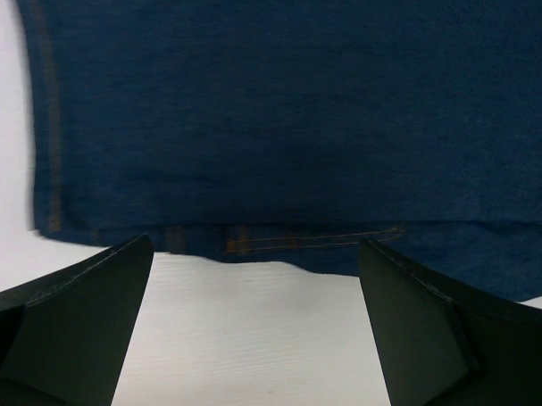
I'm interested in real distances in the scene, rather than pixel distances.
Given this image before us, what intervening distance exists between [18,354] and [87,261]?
41mm

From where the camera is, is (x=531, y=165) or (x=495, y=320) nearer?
(x=495, y=320)

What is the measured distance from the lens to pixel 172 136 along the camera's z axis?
222 millimetres

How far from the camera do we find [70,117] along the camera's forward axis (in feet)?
0.700

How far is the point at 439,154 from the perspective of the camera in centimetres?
24.7

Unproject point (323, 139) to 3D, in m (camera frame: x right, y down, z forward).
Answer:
(0.035, -0.042, 0.234)

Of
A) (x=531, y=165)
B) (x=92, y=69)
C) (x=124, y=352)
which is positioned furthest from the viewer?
(x=531, y=165)

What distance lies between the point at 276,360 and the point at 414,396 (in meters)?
0.203

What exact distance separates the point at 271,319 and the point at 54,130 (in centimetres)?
20.0

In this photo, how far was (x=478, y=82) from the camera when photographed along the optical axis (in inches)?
9.53

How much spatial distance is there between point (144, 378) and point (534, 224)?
32.4 centimetres

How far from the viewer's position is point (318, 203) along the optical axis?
0.239 m

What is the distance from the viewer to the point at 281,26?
219mm

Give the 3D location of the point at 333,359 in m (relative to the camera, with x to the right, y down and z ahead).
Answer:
(0.051, 0.128, 0.284)

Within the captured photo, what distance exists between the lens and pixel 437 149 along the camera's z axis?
0.246 m

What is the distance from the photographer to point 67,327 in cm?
8.7

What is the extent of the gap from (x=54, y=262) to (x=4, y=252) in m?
0.035

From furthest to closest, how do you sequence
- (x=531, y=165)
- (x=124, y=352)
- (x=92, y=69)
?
(x=531, y=165) > (x=92, y=69) > (x=124, y=352)

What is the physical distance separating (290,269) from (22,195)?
199mm

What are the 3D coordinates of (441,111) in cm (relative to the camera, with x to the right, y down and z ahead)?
(11.9, -6.4, 24.2)

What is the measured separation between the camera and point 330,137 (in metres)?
0.235

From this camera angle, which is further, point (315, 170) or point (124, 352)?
point (315, 170)

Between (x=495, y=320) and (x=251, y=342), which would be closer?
(x=495, y=320)
